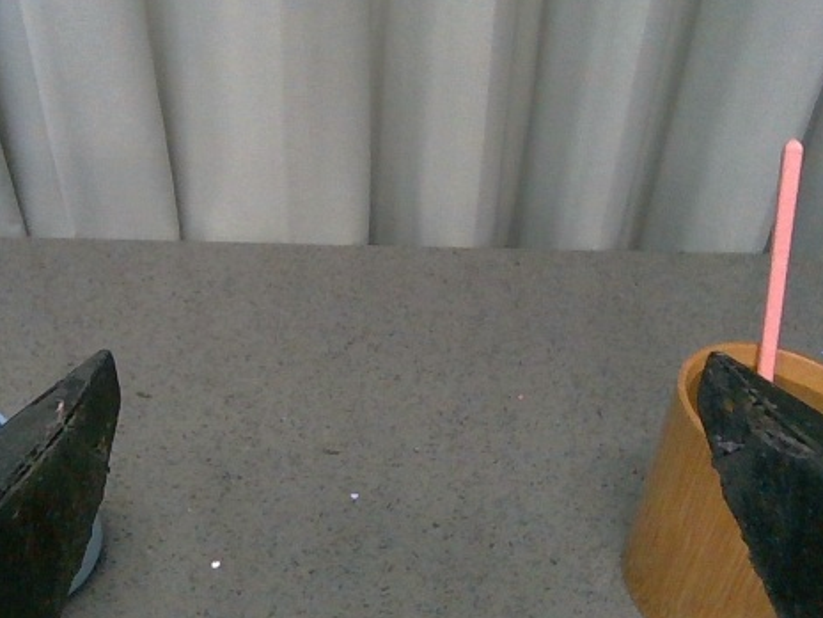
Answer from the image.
What's the depth of the chopstick at pixel 777,265 in this frame? Roughly is fine.
12 inches

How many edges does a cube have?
Twelve edges

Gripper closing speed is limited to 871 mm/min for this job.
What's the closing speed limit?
871 mm/min

Say whether the chopstick at pixel 777,265 is left of the gripper. True or false?
False

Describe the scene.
A grey speckled surface sits in front of pale, hanging curtains. On the right is a brown-orange cup-like container with a thin pink stick standing in it, and part of a bluish object shows at the left edge. Two dark gripper fingers reach in from the sides.

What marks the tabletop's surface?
Small dark speckles

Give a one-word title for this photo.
Workspace

